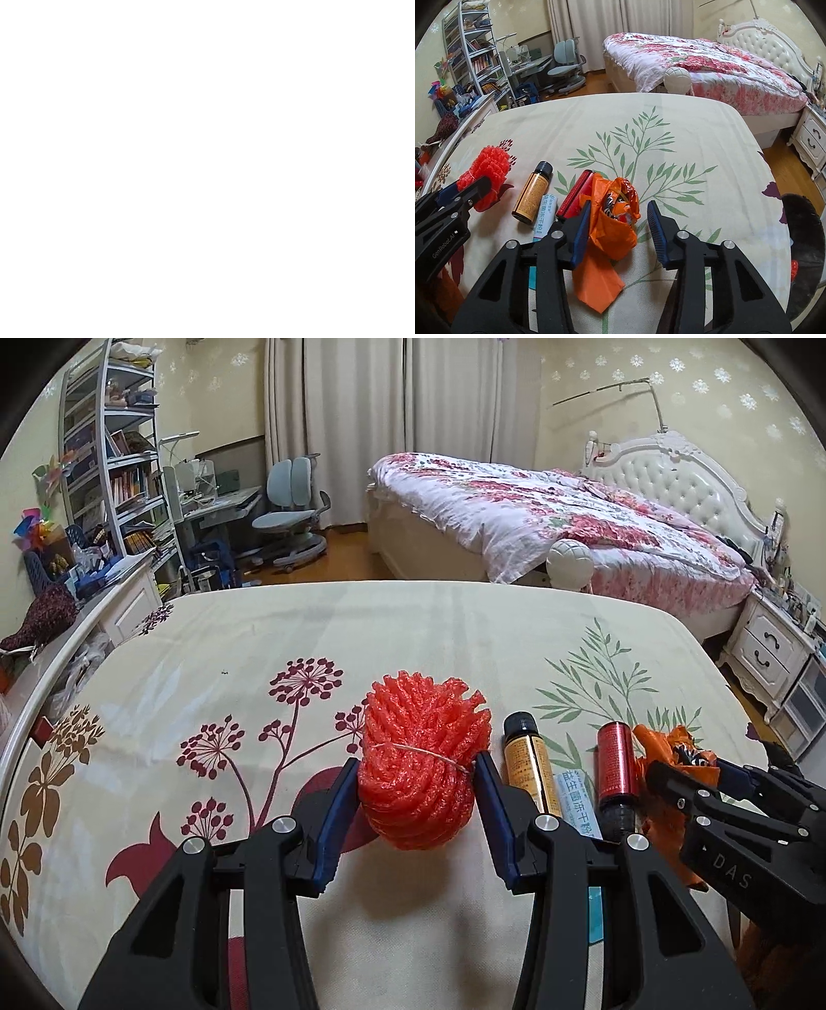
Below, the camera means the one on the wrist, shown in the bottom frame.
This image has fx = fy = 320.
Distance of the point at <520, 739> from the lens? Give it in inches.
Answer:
It's 6.4 inches away.
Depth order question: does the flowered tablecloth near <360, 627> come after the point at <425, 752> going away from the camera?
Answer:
yes
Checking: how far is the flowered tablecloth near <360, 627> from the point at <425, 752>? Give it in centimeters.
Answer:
It's about 19.5 centimeters.
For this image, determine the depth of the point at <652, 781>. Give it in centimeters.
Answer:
Close to 13.1 centimeters.
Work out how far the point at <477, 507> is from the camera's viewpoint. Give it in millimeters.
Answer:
704 millimeters or so.
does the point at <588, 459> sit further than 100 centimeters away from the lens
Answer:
yes
